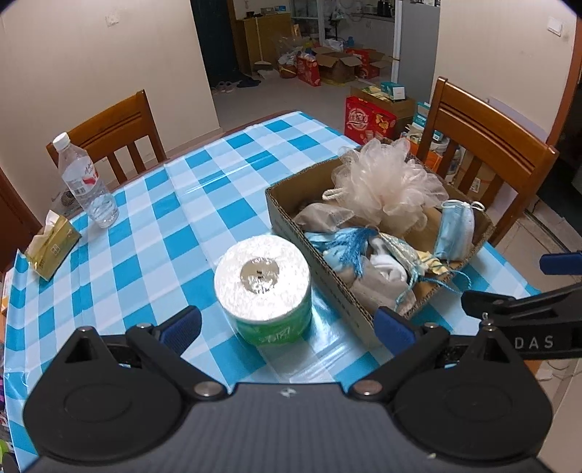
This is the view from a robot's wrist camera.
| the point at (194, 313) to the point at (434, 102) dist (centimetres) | 80 |
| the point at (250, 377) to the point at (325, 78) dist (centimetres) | 333 |
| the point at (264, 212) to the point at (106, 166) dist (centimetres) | 195 |
